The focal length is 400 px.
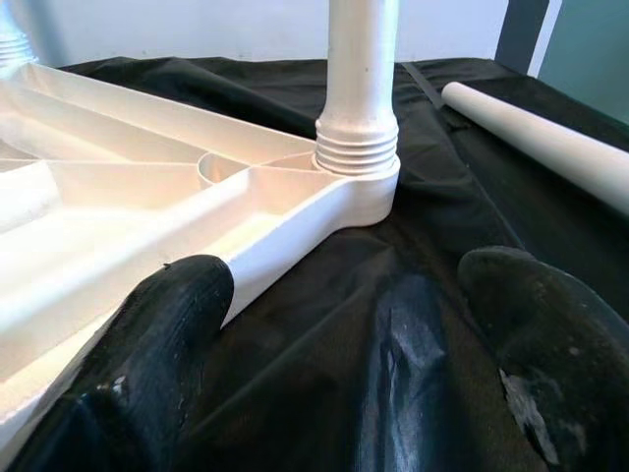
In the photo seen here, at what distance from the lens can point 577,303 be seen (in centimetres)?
6.7

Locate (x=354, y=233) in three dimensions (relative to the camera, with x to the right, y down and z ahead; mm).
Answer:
(21, 1, 218)

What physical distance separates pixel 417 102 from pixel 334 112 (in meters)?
0.246

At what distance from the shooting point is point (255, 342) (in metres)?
0.146

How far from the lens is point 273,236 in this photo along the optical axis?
6.47 inches

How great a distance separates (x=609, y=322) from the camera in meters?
0.063

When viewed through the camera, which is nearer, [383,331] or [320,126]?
[383,331]

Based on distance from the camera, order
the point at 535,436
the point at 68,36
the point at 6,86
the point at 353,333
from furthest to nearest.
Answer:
the point at 68,36 > the point at 6,86 > the point at 353,333 > the point at 535,436

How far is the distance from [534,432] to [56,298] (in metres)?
0.150

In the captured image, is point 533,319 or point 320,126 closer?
point 533,319

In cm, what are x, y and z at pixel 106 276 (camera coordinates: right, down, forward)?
(-8.1, 1.7, 15.3)

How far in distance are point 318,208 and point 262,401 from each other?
98 millimetres

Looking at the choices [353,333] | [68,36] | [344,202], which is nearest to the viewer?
[353,333]

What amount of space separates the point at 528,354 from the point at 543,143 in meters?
0.250

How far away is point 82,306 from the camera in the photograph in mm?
148

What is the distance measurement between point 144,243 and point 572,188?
274 mm

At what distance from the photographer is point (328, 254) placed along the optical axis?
0.652 ft

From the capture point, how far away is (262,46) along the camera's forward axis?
60.6 centimetres

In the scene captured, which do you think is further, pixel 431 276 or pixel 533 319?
pixel 431 276

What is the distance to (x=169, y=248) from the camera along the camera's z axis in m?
0.177

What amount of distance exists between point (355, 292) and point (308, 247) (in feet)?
0.131

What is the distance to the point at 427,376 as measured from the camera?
13.6 centimetres

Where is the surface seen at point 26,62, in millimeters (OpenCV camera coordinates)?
(-299, -175, 407)
